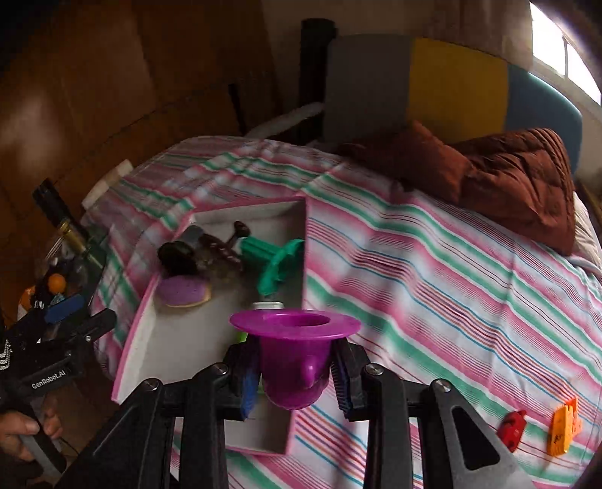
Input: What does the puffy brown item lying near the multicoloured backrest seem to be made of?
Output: Quilted fabric
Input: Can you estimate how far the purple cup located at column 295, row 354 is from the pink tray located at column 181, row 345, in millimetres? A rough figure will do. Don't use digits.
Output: one hundred ninety-three millimetres
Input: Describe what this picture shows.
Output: A gripper holds a shiny purple cup-like object with a wide rim above a pink-edged tray of small items, on a surface covered with striped cloth.
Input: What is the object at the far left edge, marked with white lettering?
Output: A black clamp
